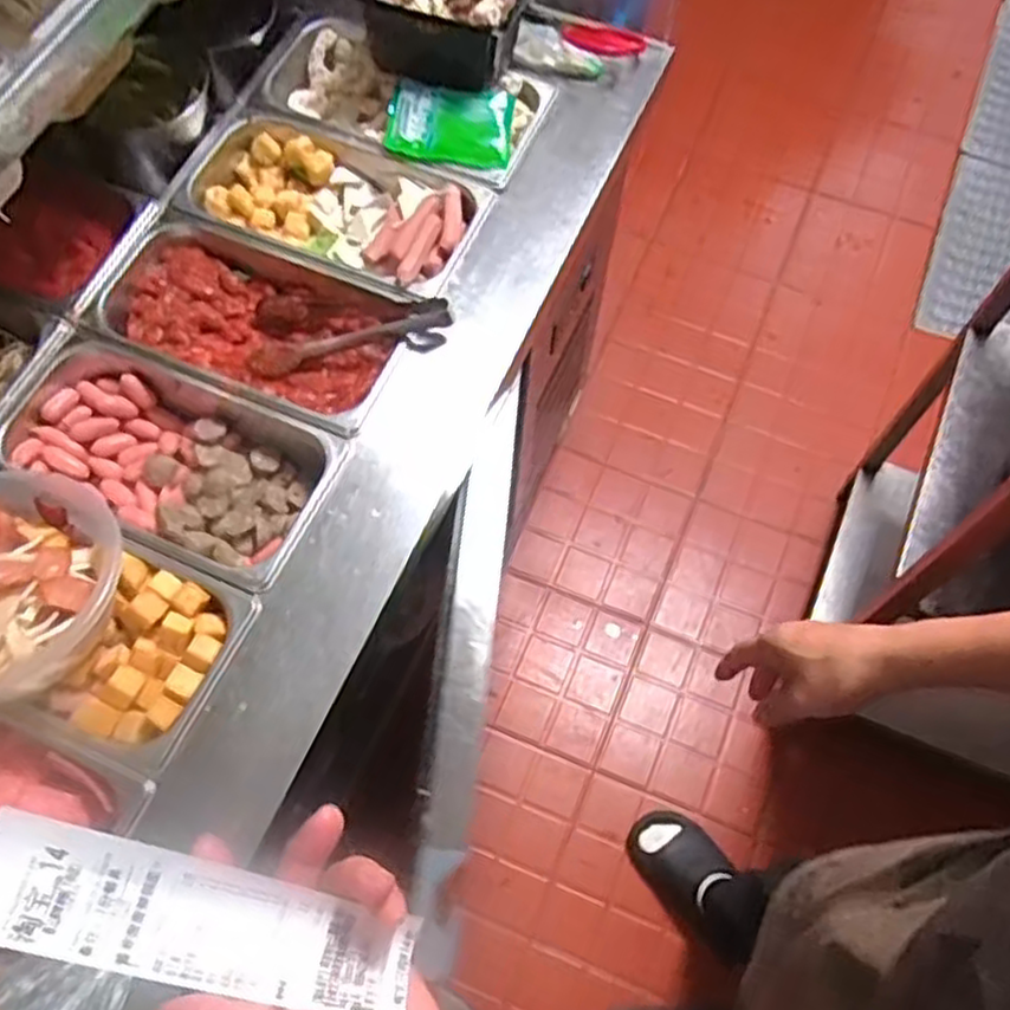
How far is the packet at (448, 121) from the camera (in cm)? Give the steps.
Opposite edges: (386, 123), (512, 130)
Physical size ≈ 14.0 cm
Size in pixels = √((512 − 386)² + (130 − 123)²) = 126 px
Focal length ≈ 840 px
Distance from the camera = focal length × physical size / size in pixels = 840 × 14.0 / 126 = 93.3 cm
